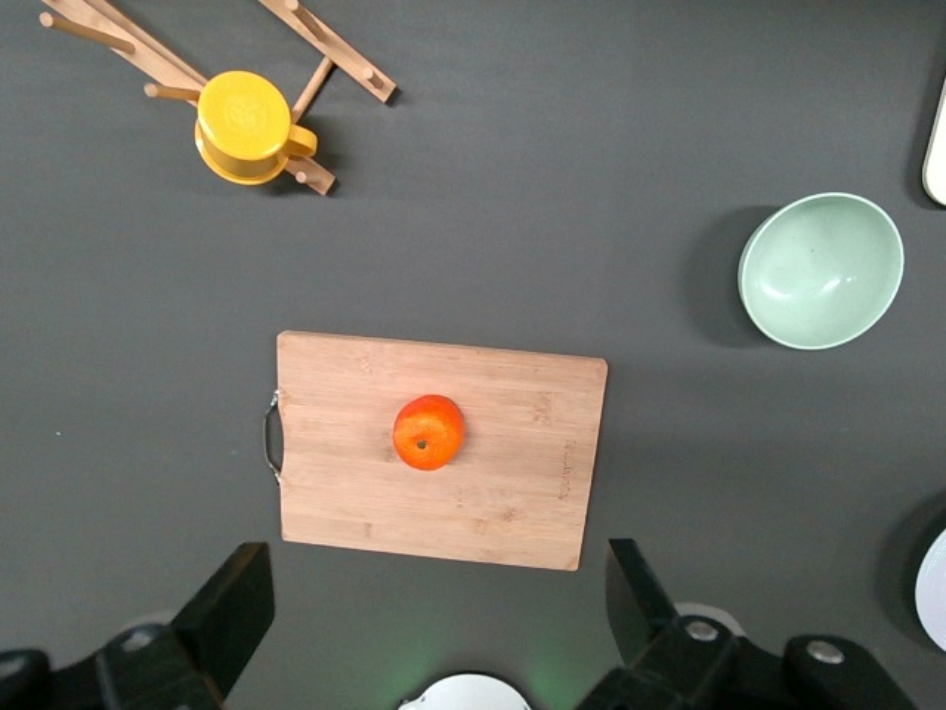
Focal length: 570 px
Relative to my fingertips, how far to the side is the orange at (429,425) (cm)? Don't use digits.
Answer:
Three centimetres left.
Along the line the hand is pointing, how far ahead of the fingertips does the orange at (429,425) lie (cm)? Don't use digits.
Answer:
Thirty-six centimetres.
